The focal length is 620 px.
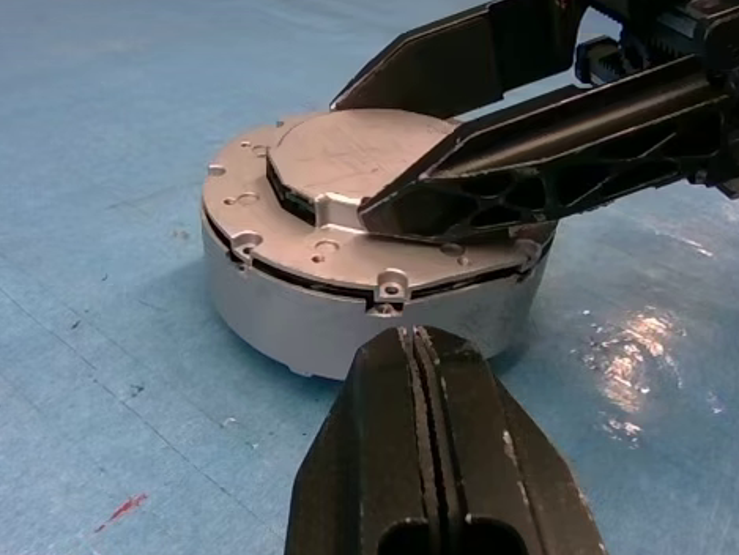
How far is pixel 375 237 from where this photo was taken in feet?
0.453

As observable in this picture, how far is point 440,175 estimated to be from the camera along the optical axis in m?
0.122

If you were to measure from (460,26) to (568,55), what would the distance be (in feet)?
0.105

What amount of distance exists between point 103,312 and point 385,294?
8.0 centimetres

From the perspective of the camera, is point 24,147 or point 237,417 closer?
point 237,417

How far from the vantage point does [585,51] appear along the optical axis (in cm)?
16.8

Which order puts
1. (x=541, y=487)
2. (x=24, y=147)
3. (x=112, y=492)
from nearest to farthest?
(x=541, y=487), (x=112, y=492), (x=24, y=147)

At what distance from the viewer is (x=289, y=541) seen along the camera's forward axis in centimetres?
6.3

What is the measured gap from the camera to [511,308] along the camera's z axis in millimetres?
144

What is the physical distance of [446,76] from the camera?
0.172 metres

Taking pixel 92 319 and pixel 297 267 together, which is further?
pixel 92 319

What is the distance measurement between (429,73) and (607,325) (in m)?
0.089

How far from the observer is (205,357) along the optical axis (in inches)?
6.00

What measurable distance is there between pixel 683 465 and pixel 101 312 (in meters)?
0.147

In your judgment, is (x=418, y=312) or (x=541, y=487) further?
(x=418, y=312)

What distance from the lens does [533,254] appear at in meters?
0.137

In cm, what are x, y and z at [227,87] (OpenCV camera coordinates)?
(-6.9, -9.2, 29.8)

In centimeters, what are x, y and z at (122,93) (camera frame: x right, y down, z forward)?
(-11.0, -8.2, 27.1)

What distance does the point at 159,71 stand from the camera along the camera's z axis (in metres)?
0.301

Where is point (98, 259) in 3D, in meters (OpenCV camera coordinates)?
(-0.078, -0.005, 0.177)

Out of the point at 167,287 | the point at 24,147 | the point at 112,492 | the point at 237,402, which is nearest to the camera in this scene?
the point at 112,492

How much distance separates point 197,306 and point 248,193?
0.124 ft

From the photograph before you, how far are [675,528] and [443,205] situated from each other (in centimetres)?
8.3
